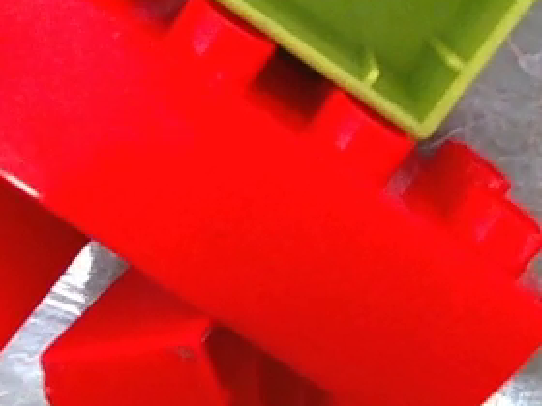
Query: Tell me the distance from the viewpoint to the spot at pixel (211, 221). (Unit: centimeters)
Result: Close to 6.8 centimeters.
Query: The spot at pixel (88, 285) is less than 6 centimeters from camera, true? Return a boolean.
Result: False
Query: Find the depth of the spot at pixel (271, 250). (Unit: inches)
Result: About 2.7 inches from the camera.
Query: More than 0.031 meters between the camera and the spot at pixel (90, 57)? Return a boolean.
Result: True
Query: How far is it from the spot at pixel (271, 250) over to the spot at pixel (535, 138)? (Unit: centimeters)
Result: approx 4.4 centimeters
